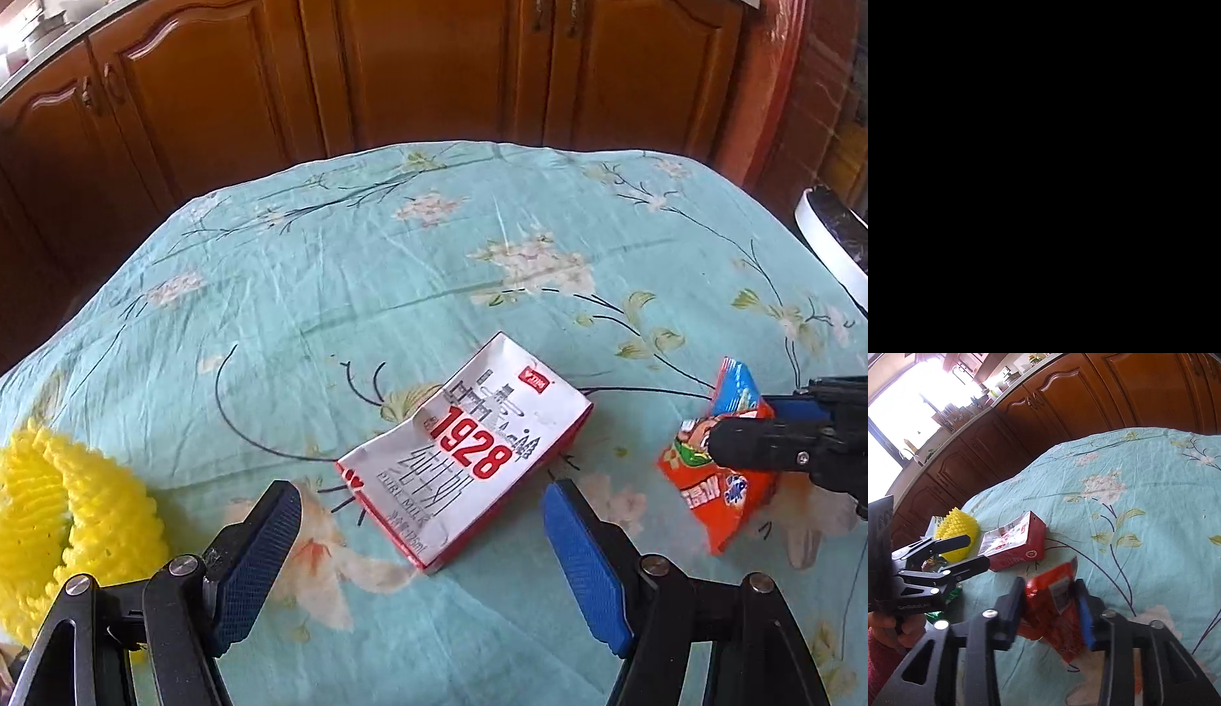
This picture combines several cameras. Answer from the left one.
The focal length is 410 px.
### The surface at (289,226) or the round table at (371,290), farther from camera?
The surface at (289,226) lies farther out.

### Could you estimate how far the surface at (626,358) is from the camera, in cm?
That's 19.0 cm.

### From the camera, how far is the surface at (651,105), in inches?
Close to 26.5 in.

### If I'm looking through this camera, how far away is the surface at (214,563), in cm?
Maybe 6.9 cm.

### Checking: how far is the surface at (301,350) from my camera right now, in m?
Maybe 0.197 m.

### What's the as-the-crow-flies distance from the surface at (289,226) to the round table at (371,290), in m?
Roughly 0.197 m.

